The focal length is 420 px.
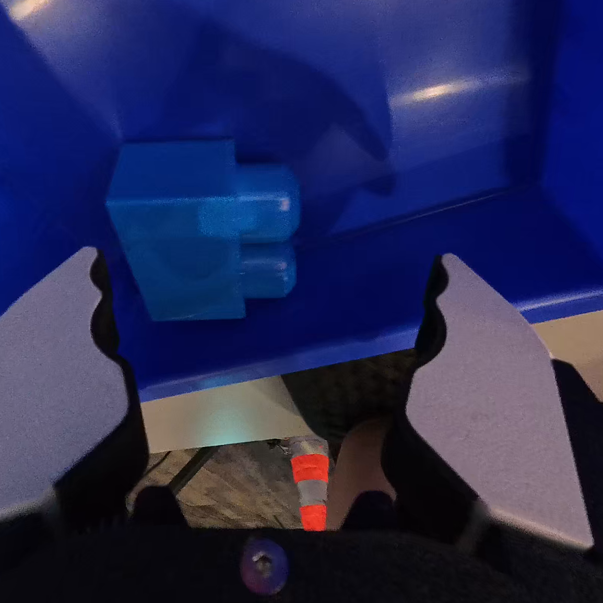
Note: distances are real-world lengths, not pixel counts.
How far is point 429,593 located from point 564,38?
0.141 m

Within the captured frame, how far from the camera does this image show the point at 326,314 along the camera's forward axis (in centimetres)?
16.6

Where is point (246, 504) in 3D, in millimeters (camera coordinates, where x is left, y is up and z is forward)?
(453, -1547, 3346)

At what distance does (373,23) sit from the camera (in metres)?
0.114

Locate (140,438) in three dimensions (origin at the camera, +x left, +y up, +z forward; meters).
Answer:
(0.029, -0.024, 0.075)

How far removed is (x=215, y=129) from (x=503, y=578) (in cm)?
13.2

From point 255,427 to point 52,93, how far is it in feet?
0.969

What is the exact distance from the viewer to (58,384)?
0.245 ft

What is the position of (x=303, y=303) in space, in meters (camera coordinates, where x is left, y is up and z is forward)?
(0.000, 0.000, 0.171)

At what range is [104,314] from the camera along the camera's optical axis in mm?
97

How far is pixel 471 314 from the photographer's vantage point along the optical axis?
0.101 m

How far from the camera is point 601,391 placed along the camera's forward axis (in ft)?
1.113

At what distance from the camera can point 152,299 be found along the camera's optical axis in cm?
15.6

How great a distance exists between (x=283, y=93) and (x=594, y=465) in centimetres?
11.9

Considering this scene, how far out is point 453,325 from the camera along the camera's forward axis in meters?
0.097

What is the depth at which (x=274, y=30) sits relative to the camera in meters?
0.113
